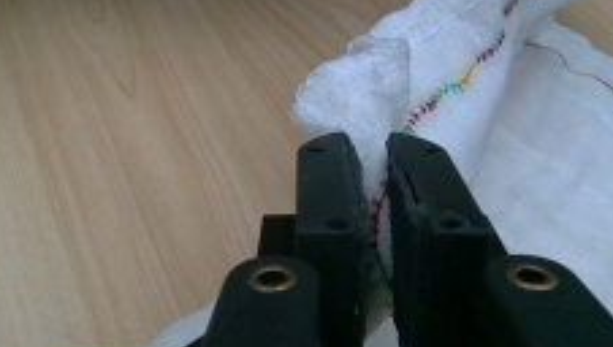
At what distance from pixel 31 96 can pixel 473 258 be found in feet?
0.708

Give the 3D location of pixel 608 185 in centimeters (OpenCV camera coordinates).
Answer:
(13.3, 0.5, 25.5)

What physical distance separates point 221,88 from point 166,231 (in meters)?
0.074

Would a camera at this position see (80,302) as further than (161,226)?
No

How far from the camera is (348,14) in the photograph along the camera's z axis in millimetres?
300

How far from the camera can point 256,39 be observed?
27.9 centimetres

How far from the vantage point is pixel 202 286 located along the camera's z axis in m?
0.203

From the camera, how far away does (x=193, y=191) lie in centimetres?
22.4

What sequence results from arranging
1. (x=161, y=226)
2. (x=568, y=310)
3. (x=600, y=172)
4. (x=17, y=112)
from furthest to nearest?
(x=600, y=172)
(x=17, y=112)
(x=161, y=226)
(x=568, y=310)

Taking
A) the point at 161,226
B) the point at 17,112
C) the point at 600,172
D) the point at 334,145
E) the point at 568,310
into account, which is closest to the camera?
the point at 568,310

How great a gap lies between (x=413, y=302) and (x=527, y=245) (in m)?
0.161

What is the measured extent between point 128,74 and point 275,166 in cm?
7.8

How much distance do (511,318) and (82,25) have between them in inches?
9.99

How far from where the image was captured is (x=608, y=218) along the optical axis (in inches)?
9.61

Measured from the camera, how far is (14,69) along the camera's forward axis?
0.812ft

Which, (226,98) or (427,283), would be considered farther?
(226,98)

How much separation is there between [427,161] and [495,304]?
0.033 metres

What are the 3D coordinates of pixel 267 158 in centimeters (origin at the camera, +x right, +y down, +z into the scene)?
(-1.6, -0.6, 23.8)

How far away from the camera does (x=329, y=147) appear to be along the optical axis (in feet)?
0.342

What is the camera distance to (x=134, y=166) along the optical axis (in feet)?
0.745

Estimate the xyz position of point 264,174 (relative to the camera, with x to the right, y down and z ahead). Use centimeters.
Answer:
(-1.6, 0.0, 23.3)

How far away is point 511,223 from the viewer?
23.2cm

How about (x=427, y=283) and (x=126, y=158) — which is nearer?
(x=427, y=283)
